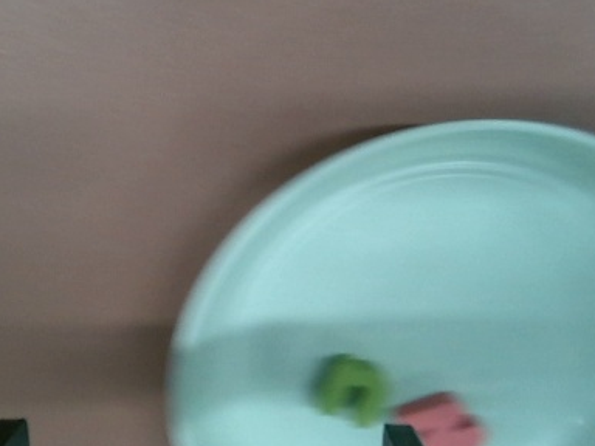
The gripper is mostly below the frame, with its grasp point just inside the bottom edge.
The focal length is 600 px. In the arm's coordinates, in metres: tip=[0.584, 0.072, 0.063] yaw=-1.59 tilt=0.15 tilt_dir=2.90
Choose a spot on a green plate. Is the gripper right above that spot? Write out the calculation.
Green plate: at (555, 233)
Where the gripper would land: (222, 351)
Offset right in the image ≈ 0.115 m
Offset up in the image ≈ 0.041 m
Image right, in the arm's axes = (cos(yaw), sin(yaw)) = (cos(-1.59), sin(-1.59)) = (-0.019, -1.000)
Image up, in the arm's axes = (-sin(yaw), cos(yaw)) = (1.000, -0.019)
Move = offset right * image right + offset up * image up = 0.115 * (-0.019, -1.000) + 0.041 * (1.000, -0.019) = (0.039, -0.116) m
Target = tip + move = (0.584, 0.072) + (0.039, -0.116) = (0.623, -0.044) m
Distance to move = sqrt(0.039^2 + (-0.116)^2) = 0.122 m
Lined up (within 0.02 m)? 0.122 >= 0.02, so no
